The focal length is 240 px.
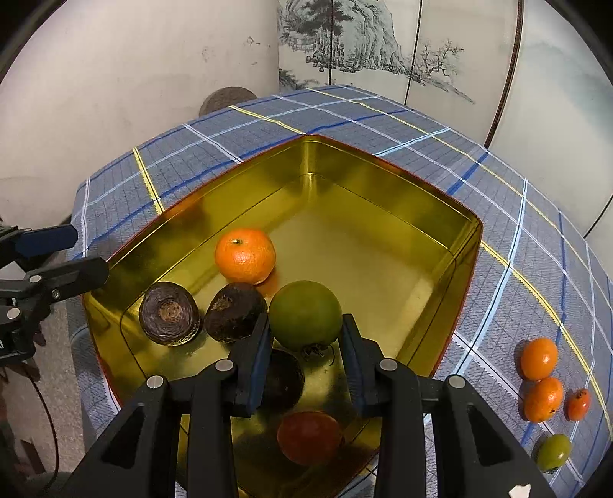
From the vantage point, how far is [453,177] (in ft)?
0.848

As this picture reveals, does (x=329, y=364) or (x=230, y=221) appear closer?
(x=329, y=364)

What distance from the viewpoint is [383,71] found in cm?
81.5

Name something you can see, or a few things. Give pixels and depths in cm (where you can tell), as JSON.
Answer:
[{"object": "small red tomato", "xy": [577, 404]}, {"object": "gold tin tray", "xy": [383, 192], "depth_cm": 19.5}, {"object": "green tomato", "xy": [554, 452]}]

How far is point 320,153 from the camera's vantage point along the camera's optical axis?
210 millimetres

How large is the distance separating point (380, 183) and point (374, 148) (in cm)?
13.1

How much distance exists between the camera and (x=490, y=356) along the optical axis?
126 millimetres

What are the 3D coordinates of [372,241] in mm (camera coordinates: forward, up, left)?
(186, 15, -55)

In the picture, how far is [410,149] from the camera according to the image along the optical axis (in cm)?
29.5

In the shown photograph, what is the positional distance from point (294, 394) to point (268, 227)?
0.133m

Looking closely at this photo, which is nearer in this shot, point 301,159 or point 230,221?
point 230,221

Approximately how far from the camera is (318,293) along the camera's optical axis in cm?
10.4

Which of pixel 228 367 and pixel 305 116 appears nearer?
pixel 228 367

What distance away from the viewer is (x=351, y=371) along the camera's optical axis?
0.083 metres

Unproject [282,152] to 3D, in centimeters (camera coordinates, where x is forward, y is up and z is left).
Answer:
(19.1, 9.5, 1.9)

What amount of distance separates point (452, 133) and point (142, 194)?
1.837 ft

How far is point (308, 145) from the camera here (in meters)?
0.205

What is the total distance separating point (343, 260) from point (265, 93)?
177.4cm
